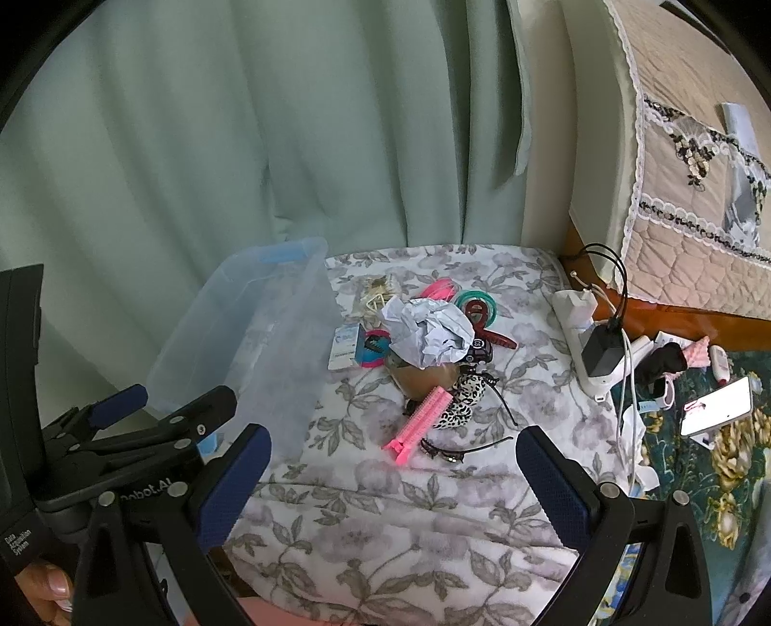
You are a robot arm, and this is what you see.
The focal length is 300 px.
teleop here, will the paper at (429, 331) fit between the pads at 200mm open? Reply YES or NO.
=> YES.
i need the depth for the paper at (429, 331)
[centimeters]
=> 29.8cm.
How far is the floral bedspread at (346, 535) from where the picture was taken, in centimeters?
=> 24.7cm.
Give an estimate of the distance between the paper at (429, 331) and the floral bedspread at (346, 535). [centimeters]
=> 22.8cm.
